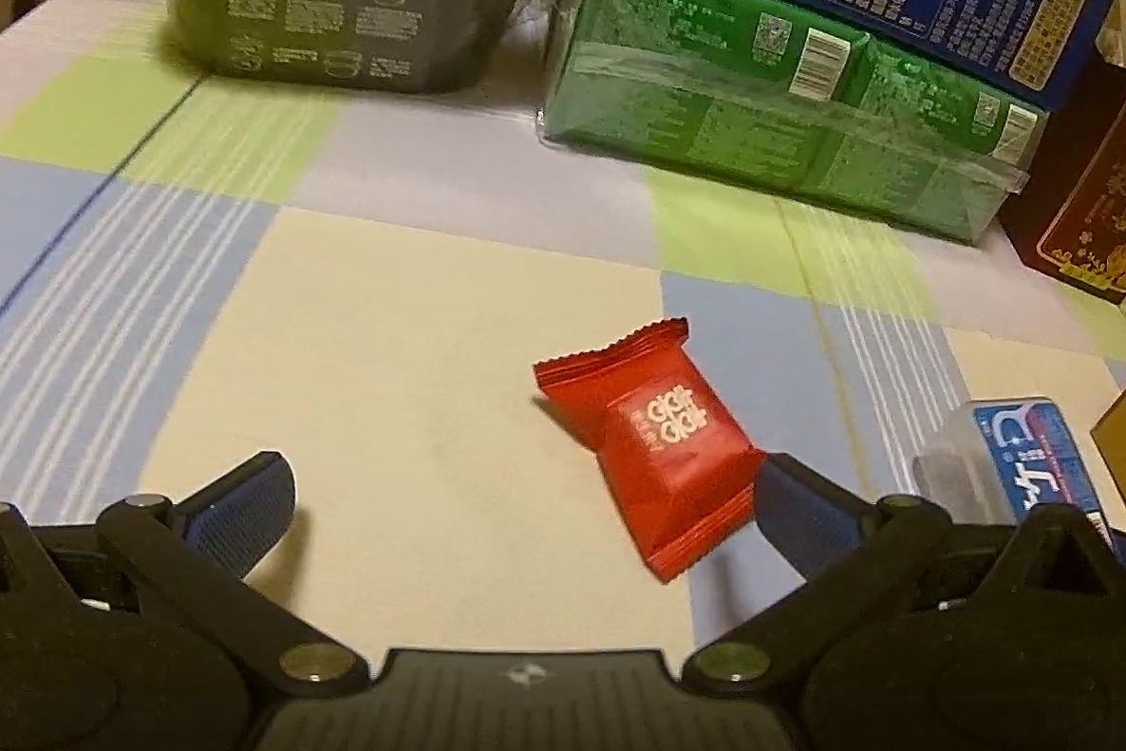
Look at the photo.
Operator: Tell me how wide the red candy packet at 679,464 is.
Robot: 3.7 cm
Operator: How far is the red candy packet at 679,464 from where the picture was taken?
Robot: 17.8 cm
